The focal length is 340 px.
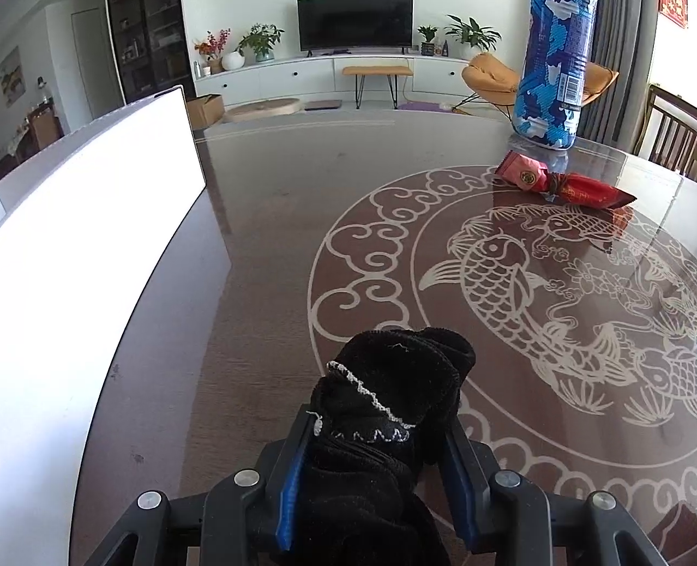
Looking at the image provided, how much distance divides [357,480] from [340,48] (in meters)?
2.96

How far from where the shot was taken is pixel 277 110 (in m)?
2.20

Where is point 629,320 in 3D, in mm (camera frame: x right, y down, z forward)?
(171, 16, 152)

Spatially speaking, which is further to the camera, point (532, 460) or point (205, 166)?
point (205, 166)

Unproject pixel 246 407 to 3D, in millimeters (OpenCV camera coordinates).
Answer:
(-45, 52, 132)

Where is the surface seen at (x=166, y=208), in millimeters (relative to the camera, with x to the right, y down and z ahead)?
(-136, -60, 221)

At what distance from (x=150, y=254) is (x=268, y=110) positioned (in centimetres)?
240.1

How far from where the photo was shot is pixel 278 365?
0.15 metres

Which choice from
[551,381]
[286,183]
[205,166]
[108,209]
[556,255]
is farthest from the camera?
[205,166]

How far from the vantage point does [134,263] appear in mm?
181

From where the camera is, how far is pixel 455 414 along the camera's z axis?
9.6cm

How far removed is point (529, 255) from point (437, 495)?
0.525 feet

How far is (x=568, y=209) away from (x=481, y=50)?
2.72m

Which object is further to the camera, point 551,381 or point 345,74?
point 345,74

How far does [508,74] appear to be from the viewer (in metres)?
1.61

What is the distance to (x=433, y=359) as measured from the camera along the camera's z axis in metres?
0.10

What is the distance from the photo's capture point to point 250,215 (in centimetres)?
24.4

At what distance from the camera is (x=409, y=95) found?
7.630 feet

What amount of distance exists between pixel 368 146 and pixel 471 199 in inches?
5.37

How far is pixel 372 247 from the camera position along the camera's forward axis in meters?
0.20

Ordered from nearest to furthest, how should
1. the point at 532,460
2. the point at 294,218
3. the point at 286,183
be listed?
the point at 532,460 → the point at 294,218 → the point at 286,183

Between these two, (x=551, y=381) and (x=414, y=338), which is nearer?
(x=414, y=338)

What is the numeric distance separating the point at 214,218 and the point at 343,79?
2.57 meters
